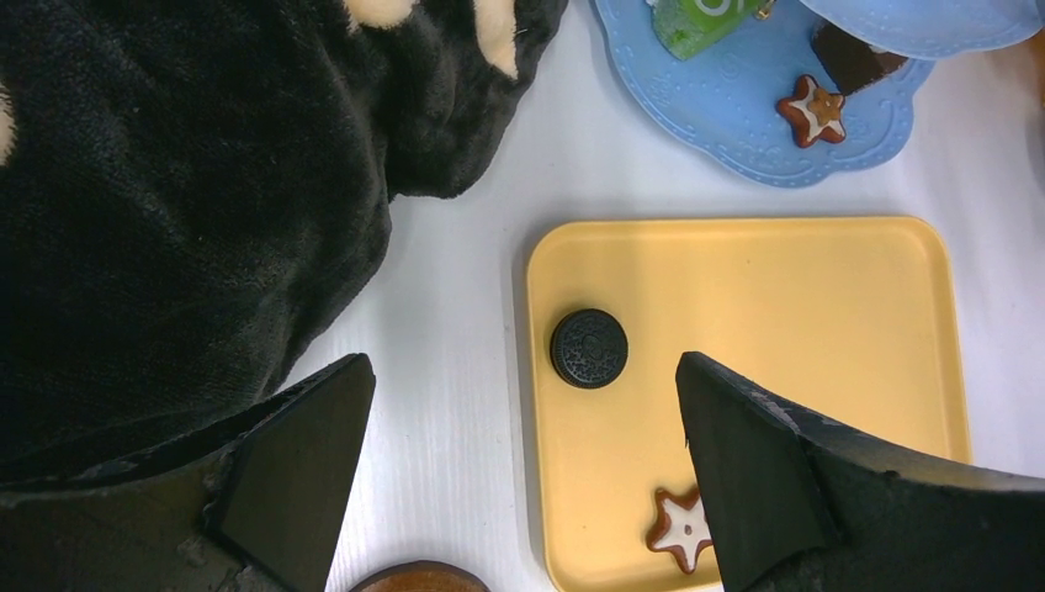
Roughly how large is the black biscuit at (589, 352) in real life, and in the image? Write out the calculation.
Actual span ≈ 4.6 cm
Edge pixels: (589, 308), (589, 389)
Span in the image = 389 - 308 = 81 px
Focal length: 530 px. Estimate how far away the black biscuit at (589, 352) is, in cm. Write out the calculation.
Distance from the camera = focal length × actual span / span in the image = 530 × 4.6 / 81 = 30.1 cm
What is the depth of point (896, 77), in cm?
37.7
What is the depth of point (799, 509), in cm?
8.6
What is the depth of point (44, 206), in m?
0.11
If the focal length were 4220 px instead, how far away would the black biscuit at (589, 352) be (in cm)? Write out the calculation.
Distance from the camera = focal length × actual span / span in the image = 4220 × 4.6 / 81 = 239.7 cm
